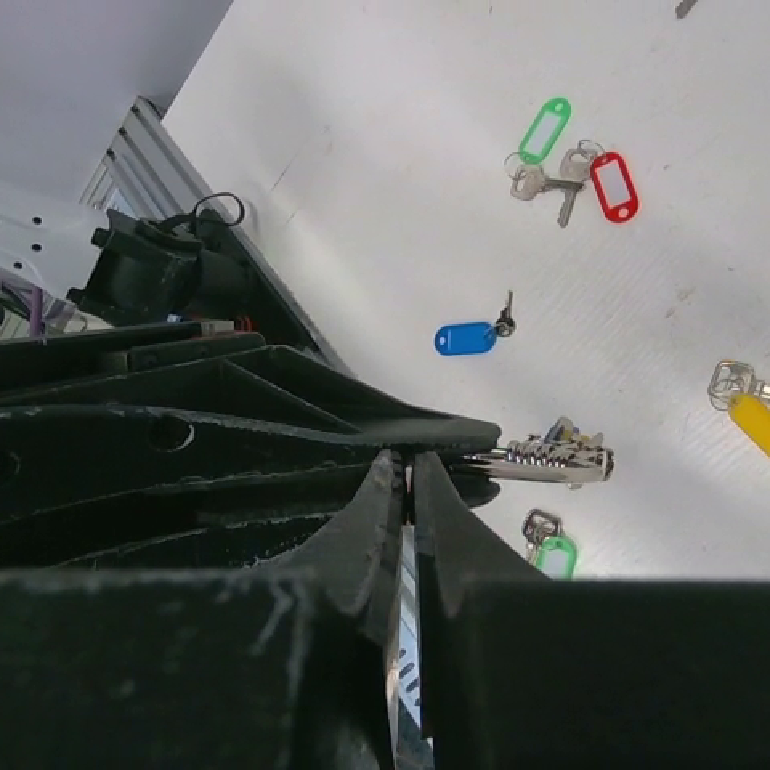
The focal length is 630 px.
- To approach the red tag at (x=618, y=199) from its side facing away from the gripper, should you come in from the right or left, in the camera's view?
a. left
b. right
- b
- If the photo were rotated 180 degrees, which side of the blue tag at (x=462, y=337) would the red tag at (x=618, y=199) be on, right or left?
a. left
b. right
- a
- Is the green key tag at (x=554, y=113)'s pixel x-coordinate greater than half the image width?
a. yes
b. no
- a
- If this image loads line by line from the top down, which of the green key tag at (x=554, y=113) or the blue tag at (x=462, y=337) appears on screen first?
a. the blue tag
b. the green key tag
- b
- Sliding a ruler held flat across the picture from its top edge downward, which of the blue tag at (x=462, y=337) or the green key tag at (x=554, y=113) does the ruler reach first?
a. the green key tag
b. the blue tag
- a
